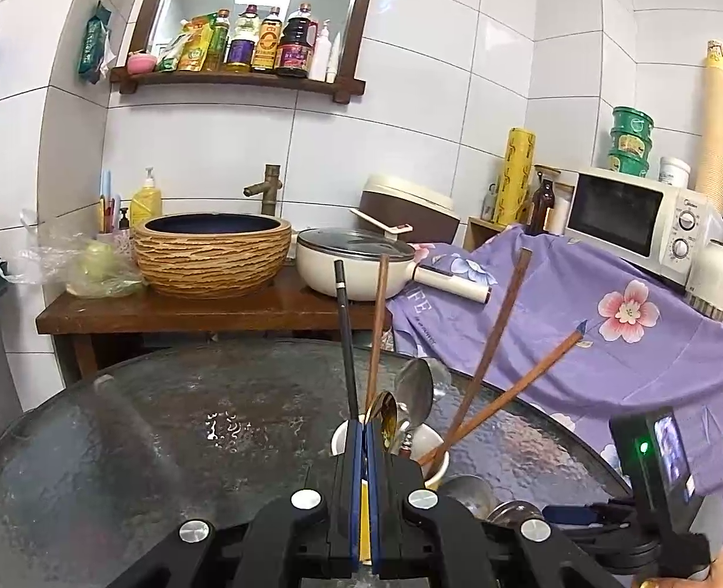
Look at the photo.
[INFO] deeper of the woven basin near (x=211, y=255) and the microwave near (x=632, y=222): the microwave
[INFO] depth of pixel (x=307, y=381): 0.50 metres
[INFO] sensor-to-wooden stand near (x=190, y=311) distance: 0.66 metres
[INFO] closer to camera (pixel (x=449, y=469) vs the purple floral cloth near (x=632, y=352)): pixel (x=449, y=469)
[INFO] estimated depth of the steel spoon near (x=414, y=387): 0.26 metres
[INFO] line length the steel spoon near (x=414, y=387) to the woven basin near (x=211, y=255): 0.54 metres
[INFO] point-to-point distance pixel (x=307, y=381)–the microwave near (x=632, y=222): 0.92 metres
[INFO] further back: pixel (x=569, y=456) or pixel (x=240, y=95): pixel (x=240, y=95)
